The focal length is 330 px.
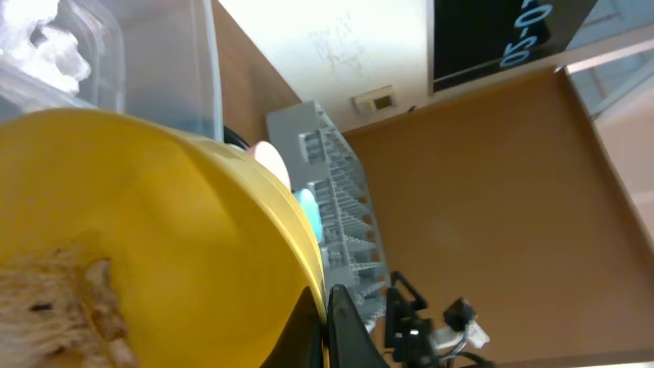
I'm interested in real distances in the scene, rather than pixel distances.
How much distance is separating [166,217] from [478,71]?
1169mm

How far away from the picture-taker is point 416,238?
1.061 meters

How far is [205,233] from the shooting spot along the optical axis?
13.0 centimetres

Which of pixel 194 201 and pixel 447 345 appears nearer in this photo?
pixel 194 201

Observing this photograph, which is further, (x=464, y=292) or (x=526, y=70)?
(x=526, y=70)

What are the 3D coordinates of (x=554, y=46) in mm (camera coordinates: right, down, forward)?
(721, -440, 1044)

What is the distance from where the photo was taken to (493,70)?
43.21 inches

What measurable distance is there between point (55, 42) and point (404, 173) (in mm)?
1024

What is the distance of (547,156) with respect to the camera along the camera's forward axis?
1.034 metres

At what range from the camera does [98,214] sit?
0.126 meters

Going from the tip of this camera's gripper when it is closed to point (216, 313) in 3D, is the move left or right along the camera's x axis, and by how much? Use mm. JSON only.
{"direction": "left", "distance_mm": 44}

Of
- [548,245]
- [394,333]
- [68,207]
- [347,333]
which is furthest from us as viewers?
[548,245]

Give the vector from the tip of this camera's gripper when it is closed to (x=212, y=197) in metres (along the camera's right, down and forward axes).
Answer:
(-0.043, -0.029, 0.030)

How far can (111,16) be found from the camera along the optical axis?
11.98 inches

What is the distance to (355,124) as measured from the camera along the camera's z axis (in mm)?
1199

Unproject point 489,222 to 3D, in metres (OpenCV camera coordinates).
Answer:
(0.501, 0.115, 1.021)

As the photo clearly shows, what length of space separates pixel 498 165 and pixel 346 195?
59.1 centimetres

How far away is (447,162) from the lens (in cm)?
110.7

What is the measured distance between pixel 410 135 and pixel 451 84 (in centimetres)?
21.3

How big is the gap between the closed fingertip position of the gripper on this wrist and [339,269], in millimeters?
473

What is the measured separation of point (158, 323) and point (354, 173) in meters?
0.850

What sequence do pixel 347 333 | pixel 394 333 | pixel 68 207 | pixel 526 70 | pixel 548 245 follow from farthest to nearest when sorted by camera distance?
1. pixel 526 70
2. pixel 548 245
3. pixel 394 333
4. pixel 68 207
5. pixel 347 333

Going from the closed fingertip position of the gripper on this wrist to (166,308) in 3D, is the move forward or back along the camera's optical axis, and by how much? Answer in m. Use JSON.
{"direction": "forward", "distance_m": 0.038}

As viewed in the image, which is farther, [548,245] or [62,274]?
[548,245]

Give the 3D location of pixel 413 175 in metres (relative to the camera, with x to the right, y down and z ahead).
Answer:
(0.289, -0.033, 1.123)

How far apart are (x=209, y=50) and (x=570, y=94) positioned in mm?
1201

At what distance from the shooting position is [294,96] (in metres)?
0.911
